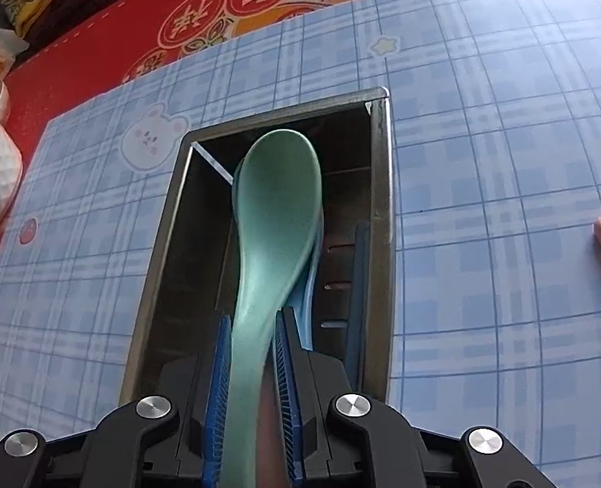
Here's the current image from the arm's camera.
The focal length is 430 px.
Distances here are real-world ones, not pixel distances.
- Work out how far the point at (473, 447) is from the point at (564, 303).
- 9.0 cm
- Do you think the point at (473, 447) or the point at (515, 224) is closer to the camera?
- The point at (473, 447)
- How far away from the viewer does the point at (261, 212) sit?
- 15.8 cm
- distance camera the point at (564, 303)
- 13.2 cm
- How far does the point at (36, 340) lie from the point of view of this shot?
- 23.7 cm
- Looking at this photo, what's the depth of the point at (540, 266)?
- 14.1 cm
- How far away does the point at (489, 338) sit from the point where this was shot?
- 14.0 cm
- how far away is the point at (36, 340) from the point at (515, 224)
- 28.0 cm
